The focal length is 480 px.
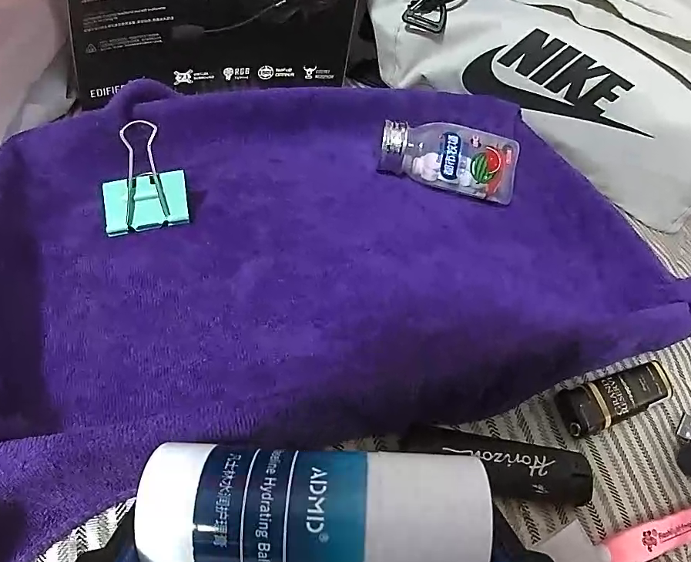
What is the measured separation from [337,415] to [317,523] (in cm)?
5.6

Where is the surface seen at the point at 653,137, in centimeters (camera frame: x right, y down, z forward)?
(22.2, -11.7, 28.3)

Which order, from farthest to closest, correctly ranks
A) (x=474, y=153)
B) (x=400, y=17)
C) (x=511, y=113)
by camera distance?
(x=400, y=17) → (x=511, y=113) → (x=474, y=153)

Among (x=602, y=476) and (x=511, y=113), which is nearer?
(x=602, y=476)

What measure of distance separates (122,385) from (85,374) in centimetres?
1.7

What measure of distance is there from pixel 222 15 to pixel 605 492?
36.6 centimetres

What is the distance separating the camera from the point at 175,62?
1.026ft

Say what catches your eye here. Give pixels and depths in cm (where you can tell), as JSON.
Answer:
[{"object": "purple towel", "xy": [290, 308], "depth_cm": 19.3}, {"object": "teal binder clip", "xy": [145, 197], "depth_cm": 21.2}, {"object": "small clear candy bottle", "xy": [447, 163]}]

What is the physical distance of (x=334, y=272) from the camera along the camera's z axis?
0.698ft

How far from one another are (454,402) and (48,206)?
8.59 inches

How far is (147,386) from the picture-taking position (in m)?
0.16

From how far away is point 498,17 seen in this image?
30.6 centimetres

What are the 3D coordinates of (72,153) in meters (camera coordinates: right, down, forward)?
(-0.147, -0.079, 0.226)

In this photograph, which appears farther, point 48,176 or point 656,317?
point 48,176

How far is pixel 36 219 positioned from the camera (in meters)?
0.20

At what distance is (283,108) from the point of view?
27.5 cm

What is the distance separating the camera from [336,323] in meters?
0.19

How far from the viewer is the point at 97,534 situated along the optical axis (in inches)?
4.78
